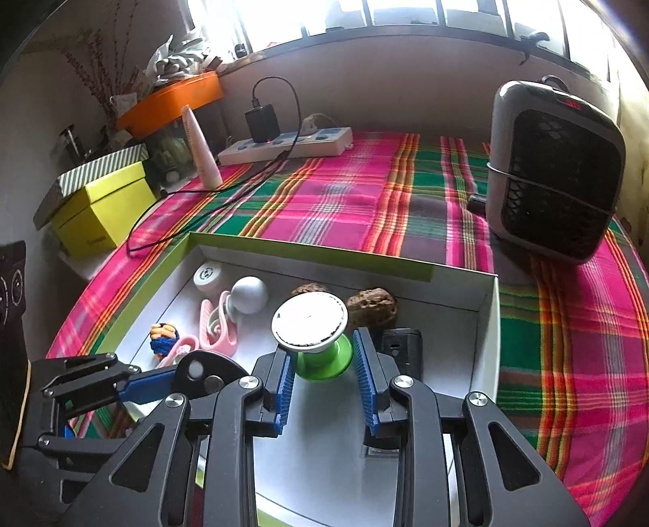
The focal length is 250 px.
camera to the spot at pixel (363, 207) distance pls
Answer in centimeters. 23.3 centimeters, roughly.
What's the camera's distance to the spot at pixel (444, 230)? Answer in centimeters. Roughly 19.1 centimeters.
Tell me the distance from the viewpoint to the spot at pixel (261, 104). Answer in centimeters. Close to 46.7 centimeters.
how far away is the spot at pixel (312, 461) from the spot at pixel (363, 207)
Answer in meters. Straight line: 0.210 meters.
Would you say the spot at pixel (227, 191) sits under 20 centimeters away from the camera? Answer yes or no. No.
